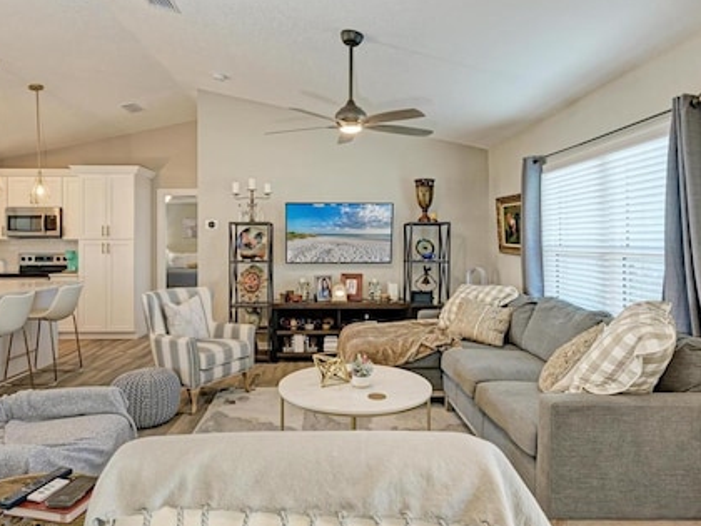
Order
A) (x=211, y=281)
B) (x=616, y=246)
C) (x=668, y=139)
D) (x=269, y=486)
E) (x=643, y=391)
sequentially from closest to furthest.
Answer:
(x=269, y=486) < (x=643, y=391) < (x=668, y=139) < (x=616, y=246) < (x=211, y=281)

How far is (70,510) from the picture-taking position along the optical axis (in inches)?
52.8

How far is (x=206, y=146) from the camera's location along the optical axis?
5.80 m

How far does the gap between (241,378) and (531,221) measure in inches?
123

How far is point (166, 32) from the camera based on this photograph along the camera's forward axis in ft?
13.2

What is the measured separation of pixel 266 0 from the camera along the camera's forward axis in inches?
122

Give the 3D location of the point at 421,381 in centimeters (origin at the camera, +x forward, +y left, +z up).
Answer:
(321, -44, -73)

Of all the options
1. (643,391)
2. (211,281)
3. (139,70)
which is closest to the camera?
(643,391)

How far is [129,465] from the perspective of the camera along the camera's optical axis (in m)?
1.03

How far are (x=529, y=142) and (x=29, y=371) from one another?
17.6 ft

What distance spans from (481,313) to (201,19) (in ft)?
10.5

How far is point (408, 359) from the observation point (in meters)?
4.11

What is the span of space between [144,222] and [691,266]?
626 cm

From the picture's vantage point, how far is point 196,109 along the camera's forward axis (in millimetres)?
6620

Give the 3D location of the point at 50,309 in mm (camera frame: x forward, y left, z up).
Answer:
(4522, 2742, -421)

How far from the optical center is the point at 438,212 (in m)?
6.05

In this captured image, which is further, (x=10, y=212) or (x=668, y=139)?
(x=10, y=212)

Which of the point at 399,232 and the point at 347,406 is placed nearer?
the point at 347,406

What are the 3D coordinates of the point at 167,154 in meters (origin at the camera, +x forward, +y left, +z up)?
(7.10, 2.64, 1.57)

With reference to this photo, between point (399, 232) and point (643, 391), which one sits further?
point (399, 232)

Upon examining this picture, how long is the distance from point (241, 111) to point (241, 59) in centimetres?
148

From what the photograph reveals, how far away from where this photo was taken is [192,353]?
3.96 m

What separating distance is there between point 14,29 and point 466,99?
12.0 ft
